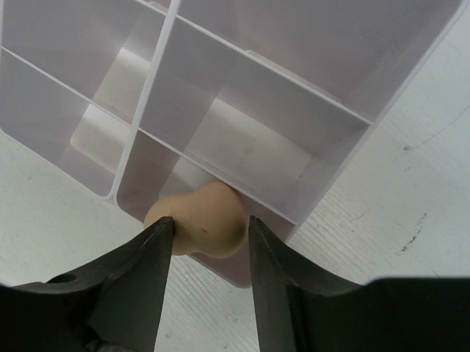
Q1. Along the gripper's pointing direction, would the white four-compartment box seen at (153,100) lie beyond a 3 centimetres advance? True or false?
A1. true

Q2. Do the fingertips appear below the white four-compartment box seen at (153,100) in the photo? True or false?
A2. true

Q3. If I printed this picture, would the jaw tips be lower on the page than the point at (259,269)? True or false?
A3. false

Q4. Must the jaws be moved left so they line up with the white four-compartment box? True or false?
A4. true

